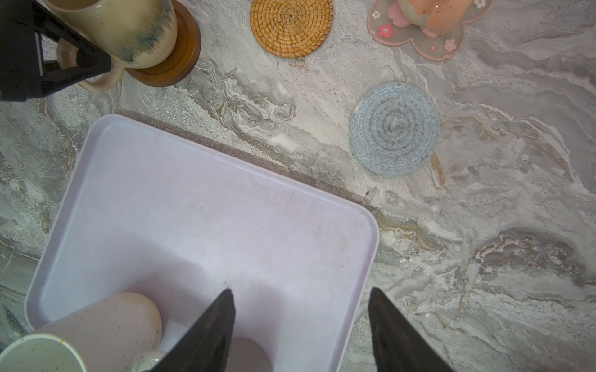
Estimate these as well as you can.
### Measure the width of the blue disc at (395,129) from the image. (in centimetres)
~10.4 centimetres

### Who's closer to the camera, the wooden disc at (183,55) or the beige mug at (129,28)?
the beige mug

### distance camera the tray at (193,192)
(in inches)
~10.4 inches

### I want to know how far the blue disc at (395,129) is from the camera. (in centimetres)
~25.3 centimetres

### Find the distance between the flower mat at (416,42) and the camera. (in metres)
~0.263 metres

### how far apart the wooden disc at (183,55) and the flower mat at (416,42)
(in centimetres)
~29.6 centimetres

